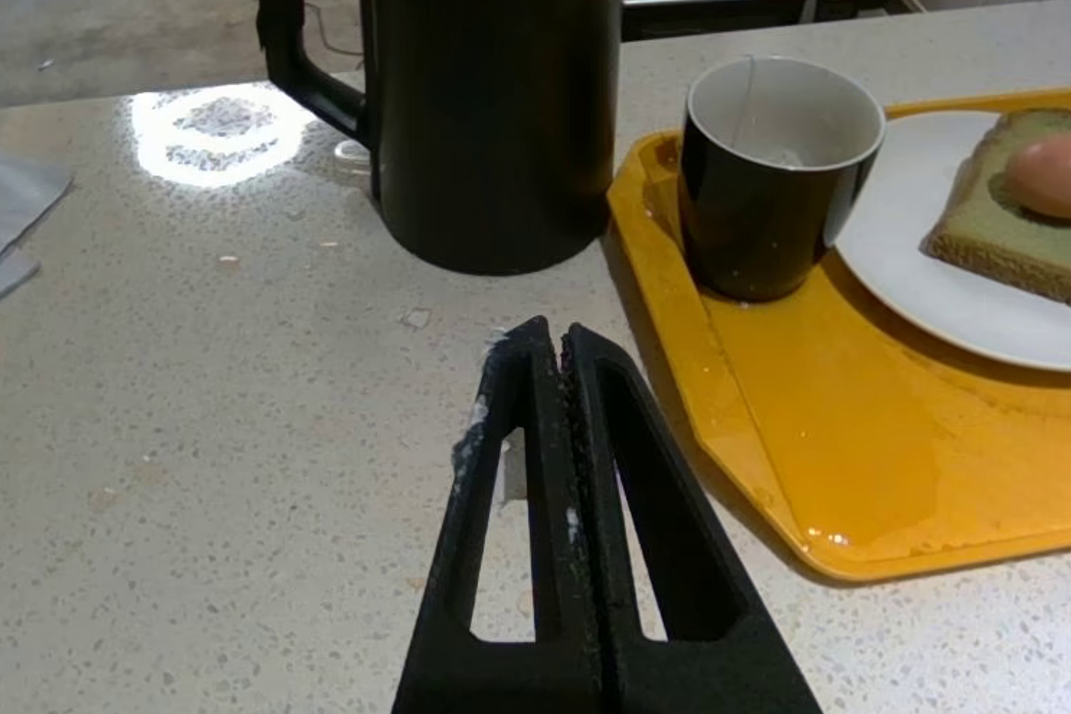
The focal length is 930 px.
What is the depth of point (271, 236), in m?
0.519
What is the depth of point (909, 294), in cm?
47.1
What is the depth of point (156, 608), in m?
0.379
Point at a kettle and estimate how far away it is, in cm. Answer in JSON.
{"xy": [491, 65], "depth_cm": 40.8}
